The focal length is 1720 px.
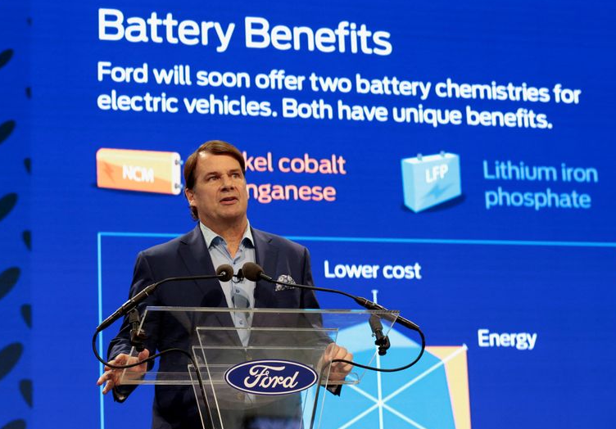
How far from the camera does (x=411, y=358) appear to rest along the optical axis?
6.86 metres

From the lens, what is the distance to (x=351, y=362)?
381cm

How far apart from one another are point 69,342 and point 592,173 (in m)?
2.65

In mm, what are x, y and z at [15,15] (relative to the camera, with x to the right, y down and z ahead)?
(-1143, -779, 6725)

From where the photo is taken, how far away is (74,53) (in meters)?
6.74

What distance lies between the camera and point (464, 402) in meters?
6.94

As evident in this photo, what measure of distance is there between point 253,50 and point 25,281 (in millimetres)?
1485

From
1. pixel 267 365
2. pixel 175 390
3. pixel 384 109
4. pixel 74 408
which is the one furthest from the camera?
pixel 384 109

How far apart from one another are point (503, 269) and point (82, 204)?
6.17ft

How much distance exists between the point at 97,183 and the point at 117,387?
8.75 ft

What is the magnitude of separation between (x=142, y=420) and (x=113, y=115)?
1.23 m

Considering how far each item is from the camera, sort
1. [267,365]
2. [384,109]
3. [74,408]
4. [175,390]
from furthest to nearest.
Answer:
[384,109]
[74,408]
[175,390]
[267,365]

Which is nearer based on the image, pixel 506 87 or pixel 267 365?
pixel 267 365

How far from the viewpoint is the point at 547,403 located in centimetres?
713

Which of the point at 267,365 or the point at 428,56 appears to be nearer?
the point at 267,365

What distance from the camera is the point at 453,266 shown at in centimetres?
723

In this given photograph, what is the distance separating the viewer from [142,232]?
21.8ft

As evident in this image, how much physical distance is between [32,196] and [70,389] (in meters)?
0.77

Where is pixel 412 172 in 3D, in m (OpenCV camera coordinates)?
(0.44, -0.18, 7.29)

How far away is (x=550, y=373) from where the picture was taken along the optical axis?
718cm

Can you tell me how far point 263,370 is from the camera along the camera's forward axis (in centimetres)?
360

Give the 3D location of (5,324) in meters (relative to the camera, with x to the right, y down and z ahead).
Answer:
(-1.10, 0.40, 6.24)
